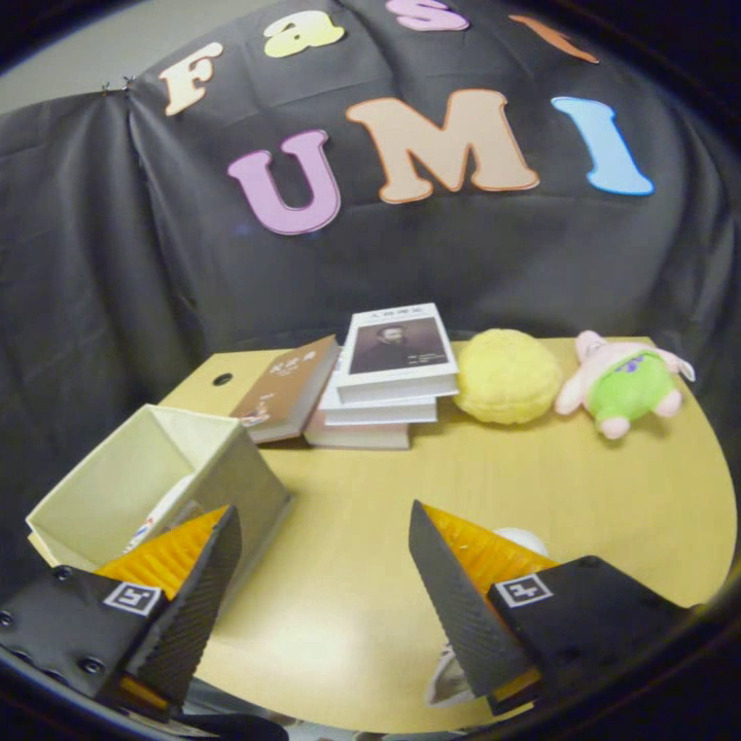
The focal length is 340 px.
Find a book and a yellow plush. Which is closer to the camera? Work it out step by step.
Book: pixel (398, 361), depth ≈ 46.0 cm
Yellow plush: pixel (508, 372), depth ≈ 40.7 cm
Comparison: 40.7 < 46.0
Closer: yellow plush
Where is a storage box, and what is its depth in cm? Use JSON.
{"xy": [175, 466], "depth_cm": 47.1}
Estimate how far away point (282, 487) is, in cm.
41.7
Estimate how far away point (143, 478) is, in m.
0.42
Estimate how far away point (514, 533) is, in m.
0.27
